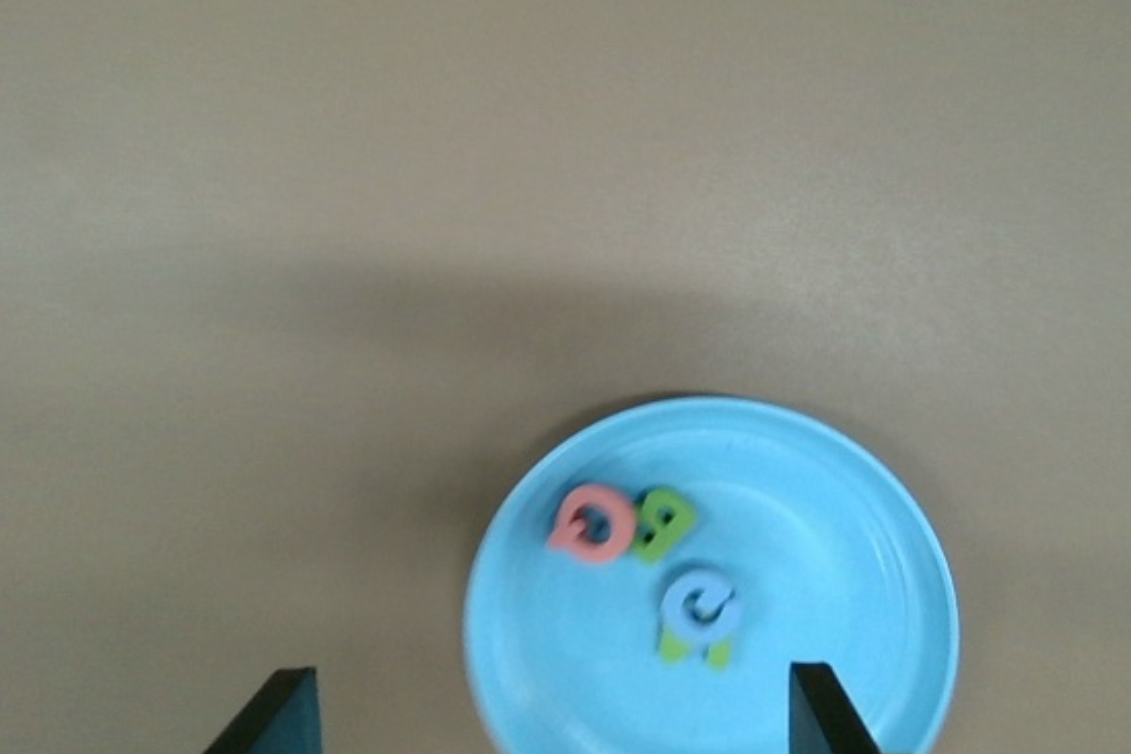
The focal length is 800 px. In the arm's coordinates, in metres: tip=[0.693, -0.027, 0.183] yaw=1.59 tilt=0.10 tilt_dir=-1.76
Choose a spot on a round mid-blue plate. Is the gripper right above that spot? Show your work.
Round mid-blue plate: pixel (654, 750)
Going straight down, the gripper lands at: (616, 496)
Gap right in the picture ≈ 0.014 m
Gap up in the picture ≈ -0.114 m
Picture right, in the arm's axes = (cos(yaw), sin(yaw)) = (cos(1.59), sin(1.59)) = (-0.019, 1.000)
Picture up, in the arm's axes = (-sin(yaw), cos(yaw)) = (-1.000, -0.019)
Move = gap right · picture right + gap up · picture up = 0.014 · (-0.019, 1.000) + (-0.114) · (-1.000, -0.019) = (0.114, 0.016) m
New position = tip + move = (0.693, -0.027) + (0.114, 0.016) = (0.807, -0.011) m
Distance to move = √(0.114² + 0.016²) = 0.115 m
Lined up (within 0.02 m)? 0.115 ≥ 0.02, so no
